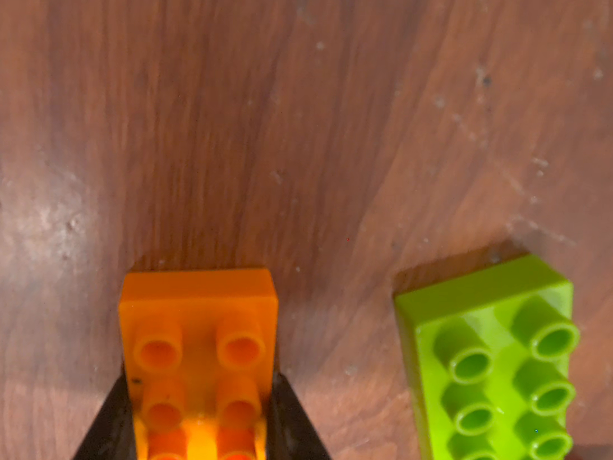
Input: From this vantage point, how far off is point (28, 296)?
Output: Around 7.3 cm.
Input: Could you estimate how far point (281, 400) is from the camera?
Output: Around 8.8 cm.
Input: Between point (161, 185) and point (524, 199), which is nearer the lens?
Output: Point (161, 185).
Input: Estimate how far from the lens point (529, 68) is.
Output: Around 7.9 cm.
